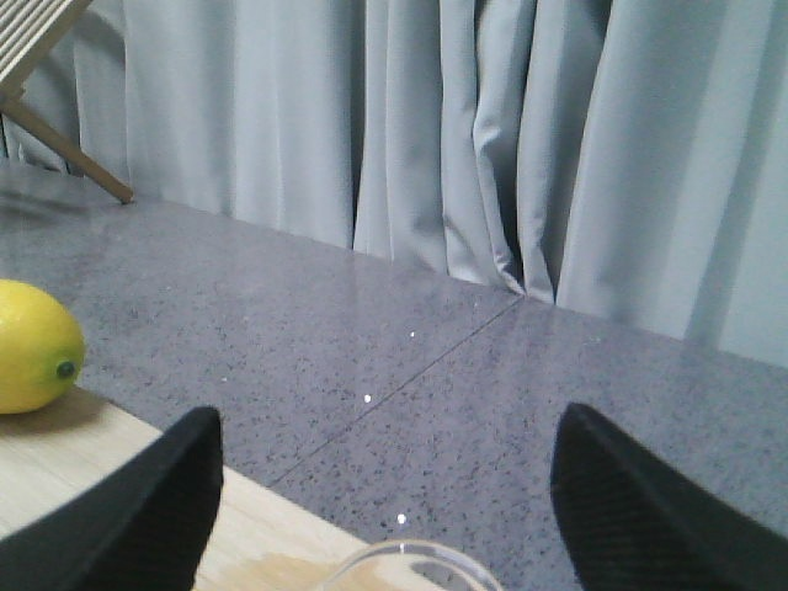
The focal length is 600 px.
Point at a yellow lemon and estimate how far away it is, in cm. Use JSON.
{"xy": [32, 344], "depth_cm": 27.9}
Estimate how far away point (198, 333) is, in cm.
44.8
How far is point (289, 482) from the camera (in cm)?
29.8
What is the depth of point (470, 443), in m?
0.336
